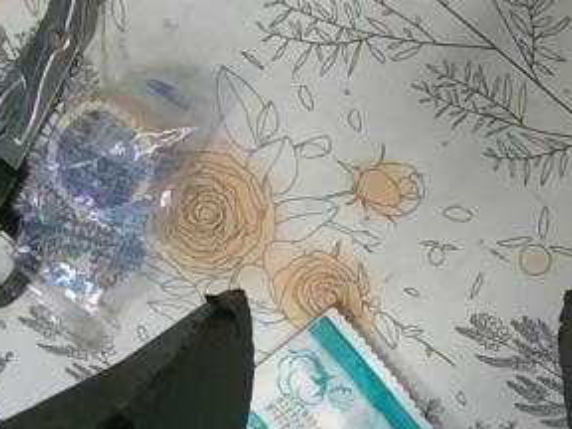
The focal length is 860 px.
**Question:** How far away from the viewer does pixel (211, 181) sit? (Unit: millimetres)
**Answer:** ~263 millimetres

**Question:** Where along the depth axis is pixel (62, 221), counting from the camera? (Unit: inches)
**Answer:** ~11.1 inches

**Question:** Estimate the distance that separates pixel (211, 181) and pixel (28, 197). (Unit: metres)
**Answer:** ~0.061 metres

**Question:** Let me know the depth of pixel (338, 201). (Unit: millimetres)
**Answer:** ~253 millimetres

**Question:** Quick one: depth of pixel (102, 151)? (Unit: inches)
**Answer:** ~9.8 inches

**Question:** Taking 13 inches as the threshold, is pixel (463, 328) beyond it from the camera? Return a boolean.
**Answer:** False

